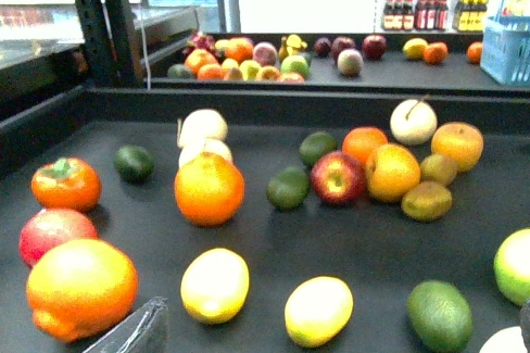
Q1. What gripper opening do I need for the green avocado, in centimeters? Number only.
A1. 7.3

Q2. What's the distance to the large orange fruit from the camera position, in centimeters? Number only.
A2. 39.6

Q3. What distance is the green avocado from the camera at, in centimeters? Number only.
A3. 40.4

